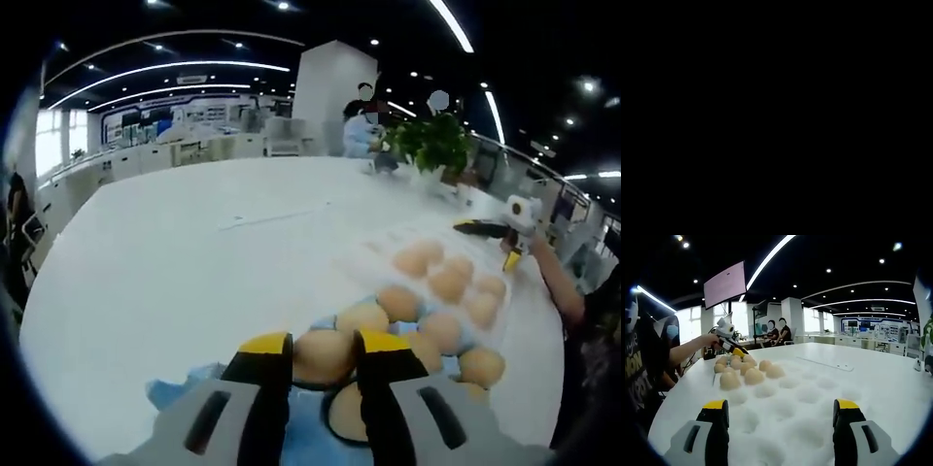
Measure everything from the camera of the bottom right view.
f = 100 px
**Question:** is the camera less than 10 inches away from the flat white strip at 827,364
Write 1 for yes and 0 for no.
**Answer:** 0

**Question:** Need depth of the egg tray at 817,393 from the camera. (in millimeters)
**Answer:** ~152 millimeters.

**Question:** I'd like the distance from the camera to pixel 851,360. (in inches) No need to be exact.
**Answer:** ~16 inches.

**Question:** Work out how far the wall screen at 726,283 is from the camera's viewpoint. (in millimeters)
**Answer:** ~706 millimeters.

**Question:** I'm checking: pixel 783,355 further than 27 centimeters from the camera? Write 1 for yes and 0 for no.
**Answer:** 1

